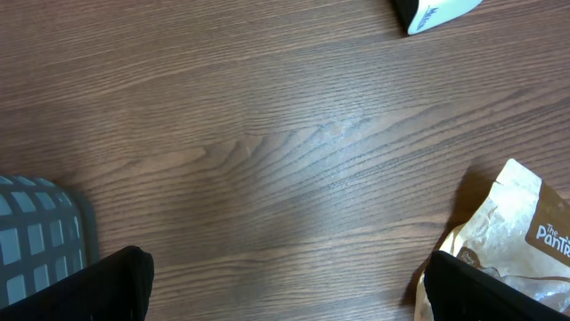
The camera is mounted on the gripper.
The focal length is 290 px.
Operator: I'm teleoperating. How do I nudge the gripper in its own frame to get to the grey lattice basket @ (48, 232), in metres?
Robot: left by 0.192, down by 0.082 and forward by 0.112
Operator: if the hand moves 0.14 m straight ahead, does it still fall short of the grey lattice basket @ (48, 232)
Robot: nope
